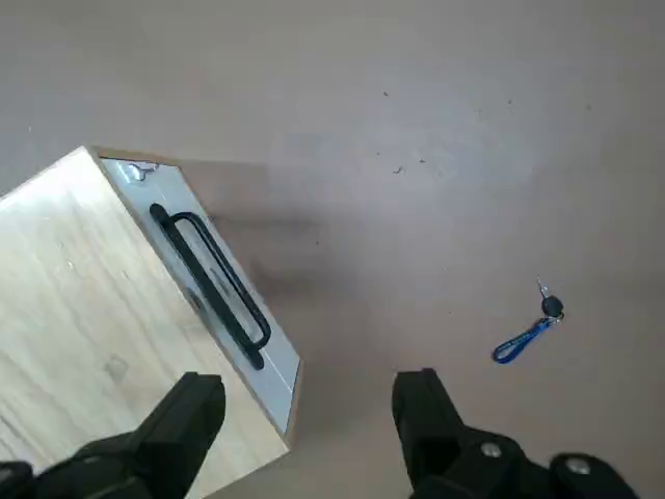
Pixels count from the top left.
From the camera's point of view, is the spot at column 63, row 100 more than 100 cm away?
No

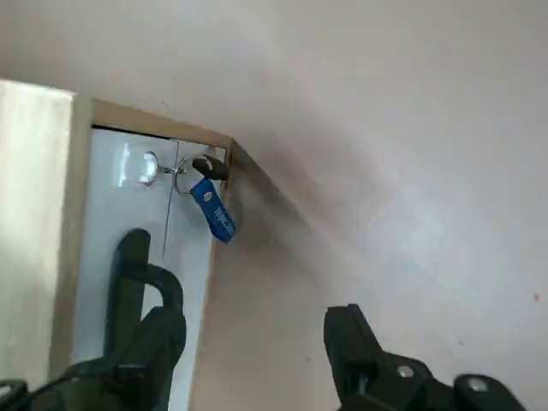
From the camera's point of view, is the round silver knob at column 150, row 168 more than 34 cm away?
No

